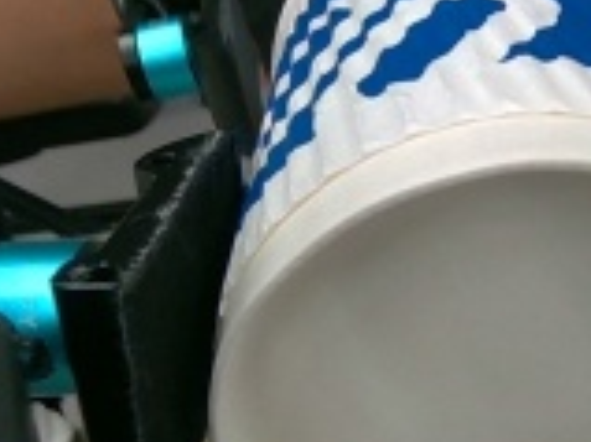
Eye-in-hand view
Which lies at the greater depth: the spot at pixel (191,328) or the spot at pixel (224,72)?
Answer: spot at pixel (224,72)
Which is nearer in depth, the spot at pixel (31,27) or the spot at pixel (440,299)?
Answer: spot at pixel (440,299)
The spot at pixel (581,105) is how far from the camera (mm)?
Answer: 65
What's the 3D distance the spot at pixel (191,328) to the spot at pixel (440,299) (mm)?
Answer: 30
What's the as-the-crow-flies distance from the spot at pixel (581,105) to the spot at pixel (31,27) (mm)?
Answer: 366
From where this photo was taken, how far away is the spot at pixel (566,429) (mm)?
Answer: 75
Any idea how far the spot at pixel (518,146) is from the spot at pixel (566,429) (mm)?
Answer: 30
